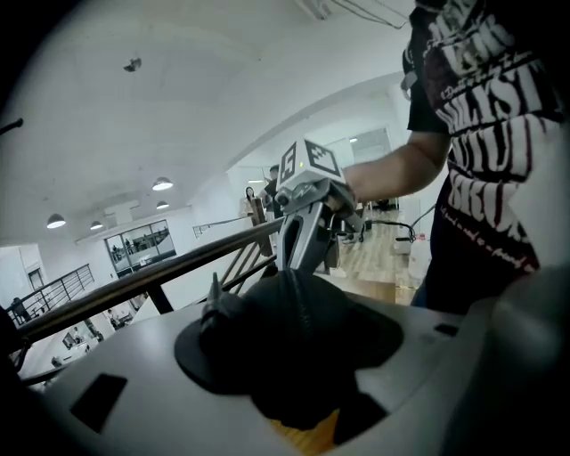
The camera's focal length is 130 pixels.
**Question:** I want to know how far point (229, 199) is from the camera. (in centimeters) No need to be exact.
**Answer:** 348 centimeters

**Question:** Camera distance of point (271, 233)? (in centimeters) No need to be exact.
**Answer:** 85 centimeters

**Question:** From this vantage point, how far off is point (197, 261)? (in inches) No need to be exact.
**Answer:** 20 inches

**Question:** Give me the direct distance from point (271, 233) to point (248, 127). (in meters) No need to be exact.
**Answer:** 2.11 meters

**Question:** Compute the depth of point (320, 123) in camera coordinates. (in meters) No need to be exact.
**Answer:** 2.84 meters

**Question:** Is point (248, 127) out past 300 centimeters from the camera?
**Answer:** Nope

